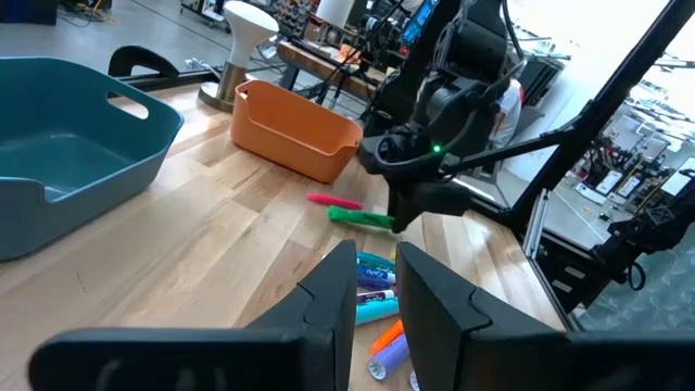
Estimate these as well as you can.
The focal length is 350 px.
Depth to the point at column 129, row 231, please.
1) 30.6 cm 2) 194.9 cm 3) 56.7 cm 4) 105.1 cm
1
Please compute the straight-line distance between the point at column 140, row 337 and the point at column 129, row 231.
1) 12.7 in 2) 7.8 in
1
